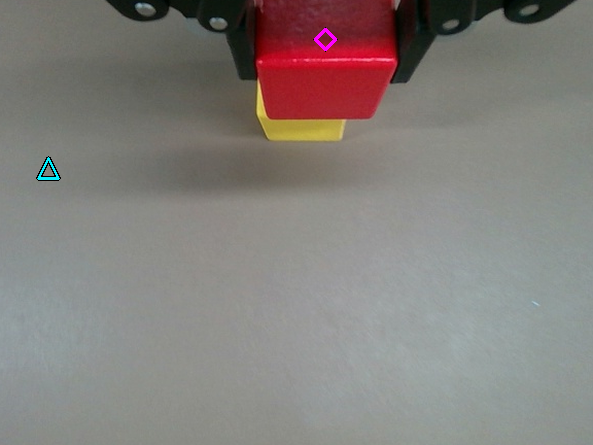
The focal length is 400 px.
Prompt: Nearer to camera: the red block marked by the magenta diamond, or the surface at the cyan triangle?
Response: the red block marked by the magenta diamond

